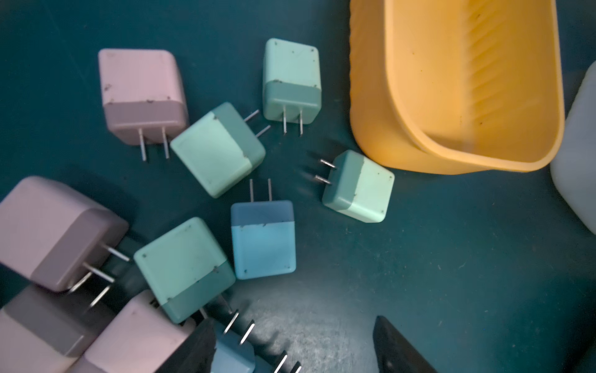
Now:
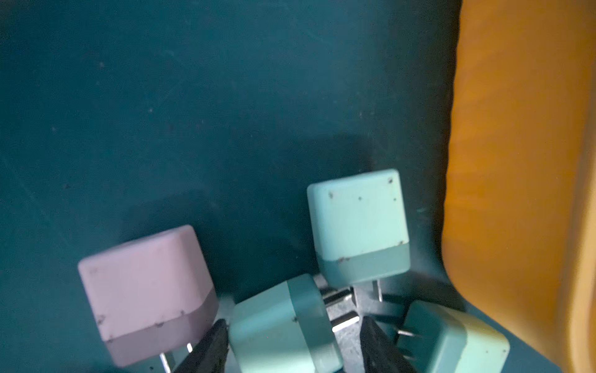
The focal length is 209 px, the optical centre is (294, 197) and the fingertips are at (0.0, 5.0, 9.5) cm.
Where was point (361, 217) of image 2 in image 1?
[291, 62]
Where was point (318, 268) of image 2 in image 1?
[262, 105]
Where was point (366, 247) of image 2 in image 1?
[292, 80]
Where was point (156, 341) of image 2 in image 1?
[146, 113]
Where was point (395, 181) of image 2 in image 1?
[315, 51]
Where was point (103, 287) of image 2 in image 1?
[116, 67]
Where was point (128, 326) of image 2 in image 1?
[127, 97]
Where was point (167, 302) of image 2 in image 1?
[160, 88]
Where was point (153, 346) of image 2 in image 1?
[143, 117]
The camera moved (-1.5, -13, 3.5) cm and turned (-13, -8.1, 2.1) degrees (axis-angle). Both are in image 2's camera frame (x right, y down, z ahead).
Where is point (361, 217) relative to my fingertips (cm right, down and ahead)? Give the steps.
Match in image 1: (291, 62)
Lens distortion: small
With the camera's turn undone = (291, 62) rotated by (13, 8.1, -2.1) degrees = (316, -20)
Shift in y = -20 − 217 = -237 px
Pixels from centre = -20 − 197 = -217 px
Depth = (focal length × move down − pixels from centre × move ahead) / shift = (209 × (-13) − (-217) × 3.5) / (-237) = (-2717 − (-759.5)) / (-237) = -1957.5 / (-237) = 8.3 cm
Right of the camera = (x − centre x) × depth / focal length = (361 − 294) × 8.3 / 209 = 2.7 cm
Down from the camera = (y − centre y) × depth / focal length = (217 − 197) × 8.3 / 209 = 0.8 cm
From the fingertips = (right, down, depth) − fingertips = (2.7, 0.8, 8.3) − (0.0, 5.0, 9.5) = (2.7, -4.2, -1.2) cm
Between the fingers? no
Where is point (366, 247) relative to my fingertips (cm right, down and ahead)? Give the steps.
Match in image 1: (292, 80)
Lens distortion: small
With the camera's turn undone = (292, 80) rotated by (13, 8.1, -2.1) degrees = (318, 5)
Shift in y = 5 − 247 = -242 px
Pixels from centre = 5 − 197 = -192 px
Depth = (focal length × move down − pixels from centre × move ahead) / shift = (209 × (-13) − (-192) × 3.5) / (-242) = (-2717 − (-672)) / (-242) = -2045 / (-242) = 8.5 cm
Right of the camera = (x − centre x) × depth / focal length = (366 − 294) × 8.5 / 209 = 2.9 cm
Down from the camera = (y − centre y) × depth / focal length = (247 − 197) × 8.5 / 209 = 2.0 cm
From the fingertips = (right, down, depth) − fingertips = (2.9, 2.0, 8.5) − (0.0, 5.0, 9.5) = (2.9, -3.0, -1.0) cm
Between the fingers? no
